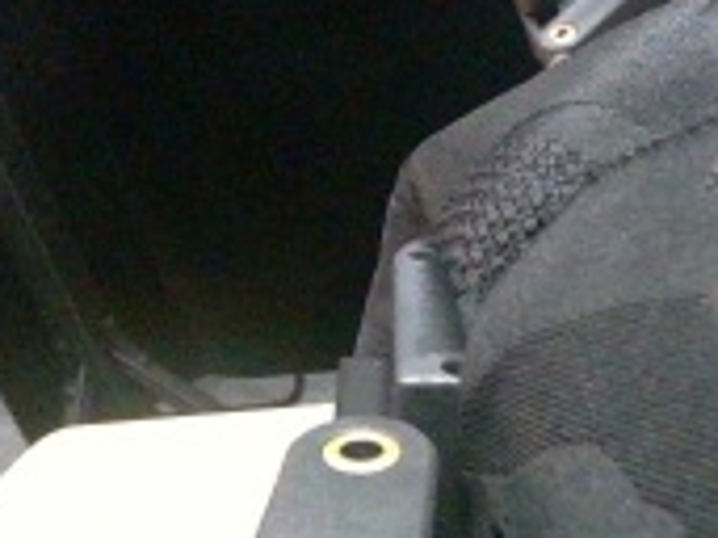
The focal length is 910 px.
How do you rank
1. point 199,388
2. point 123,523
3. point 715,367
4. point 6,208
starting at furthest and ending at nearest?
point 199,388 → point 6,208 → point 123,523 → point 715,367

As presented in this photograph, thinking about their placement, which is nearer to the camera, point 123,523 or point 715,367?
point 715,367

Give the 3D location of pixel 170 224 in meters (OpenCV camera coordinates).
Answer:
(-0.315, -0.074, 1.546)

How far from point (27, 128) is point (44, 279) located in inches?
10.09

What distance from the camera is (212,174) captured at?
1469 mm

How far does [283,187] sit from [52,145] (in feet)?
1.341

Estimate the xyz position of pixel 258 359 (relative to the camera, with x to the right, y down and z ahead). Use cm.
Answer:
(-17.8, 16.2, 164.4)

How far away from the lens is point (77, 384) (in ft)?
5.424

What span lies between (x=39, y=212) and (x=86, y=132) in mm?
161

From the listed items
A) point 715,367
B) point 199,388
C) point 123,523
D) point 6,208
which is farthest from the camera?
point 199,388

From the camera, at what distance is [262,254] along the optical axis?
1.521 metres

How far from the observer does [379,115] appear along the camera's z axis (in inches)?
52.30

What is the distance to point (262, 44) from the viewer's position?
1.328 m

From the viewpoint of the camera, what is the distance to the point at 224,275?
5.134ft

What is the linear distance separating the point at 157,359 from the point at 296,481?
1.659 meters

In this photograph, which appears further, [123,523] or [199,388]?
[199,388]

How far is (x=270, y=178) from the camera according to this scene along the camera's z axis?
1439 mm

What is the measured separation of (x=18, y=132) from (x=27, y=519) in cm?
103.7

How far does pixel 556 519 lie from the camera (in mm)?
74

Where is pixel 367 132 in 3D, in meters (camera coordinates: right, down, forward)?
(0.014, -0.201, 1.348)

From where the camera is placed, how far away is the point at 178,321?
164.9cm
